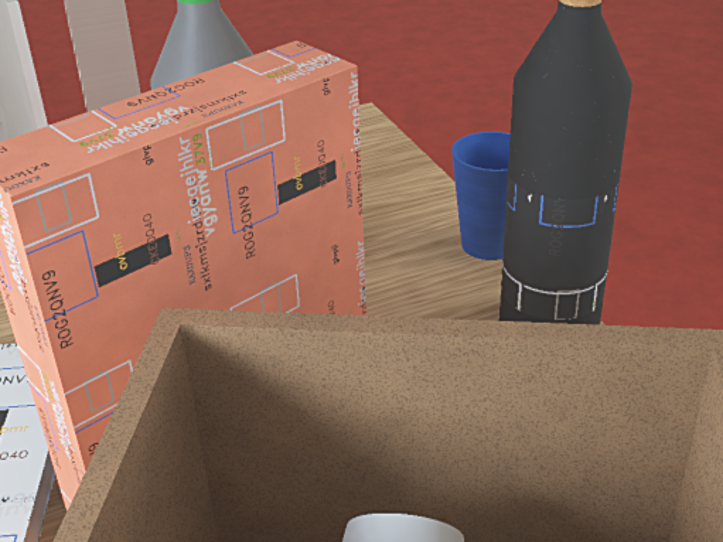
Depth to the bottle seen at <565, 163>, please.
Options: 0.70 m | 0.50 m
0.70 m
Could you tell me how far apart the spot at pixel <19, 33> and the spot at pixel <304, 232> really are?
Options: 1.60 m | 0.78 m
0.78 m
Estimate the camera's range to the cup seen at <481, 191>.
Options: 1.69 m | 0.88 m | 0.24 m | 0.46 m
0.88 m
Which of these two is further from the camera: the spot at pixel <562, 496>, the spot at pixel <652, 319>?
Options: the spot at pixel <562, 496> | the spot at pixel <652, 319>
the spot at pixel <652, 319>
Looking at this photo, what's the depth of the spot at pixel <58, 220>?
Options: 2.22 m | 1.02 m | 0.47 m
0.47 m
